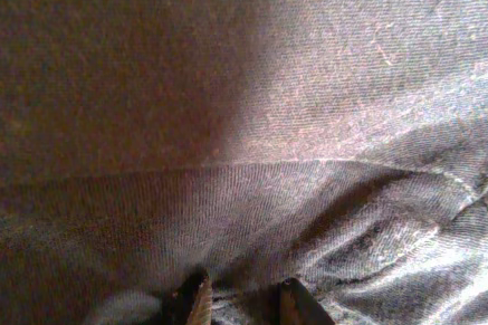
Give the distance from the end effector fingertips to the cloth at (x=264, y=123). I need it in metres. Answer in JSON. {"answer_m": 0.049}
